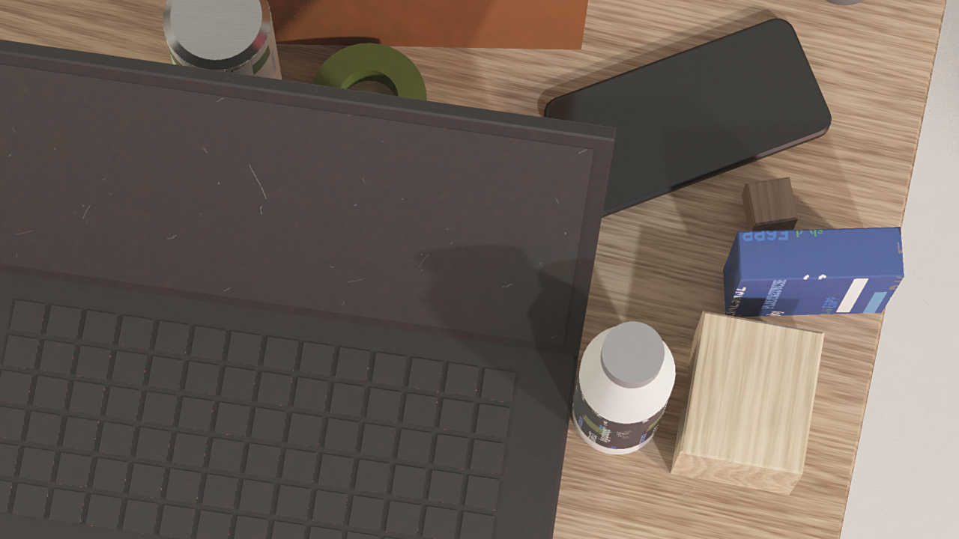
Compute the norm of the vector from the block seen at (769, 205) to the surface at (559, 183). I need it in feet. Digits only. 0.6
Find the distance between the block seen at (769, 205) and the camera. I need it in feet. Digits only. 5.1
What's the camera's distance to the surface at (209, 536) in feet? Digits only. 4.9
Determine the distance from the bottle seen at (622, 388) to the phone seen at (701, 111). I need it in feet. Digits only. 0.7
How much distance separates the camera from the surface at (918, 236) in feet? Digits only. 7.7
What distance separates the phone seen at (701, 111) from the camera in feet? Digits only. 5.1
what's the real distance the surface at (444, 295) to the surface at (105, 96)
I need it in feet. Digits only. 0.7
How far does the bottle seen at (622, 388) lie from the point of view of this shot in feet? Digits only. 4.6
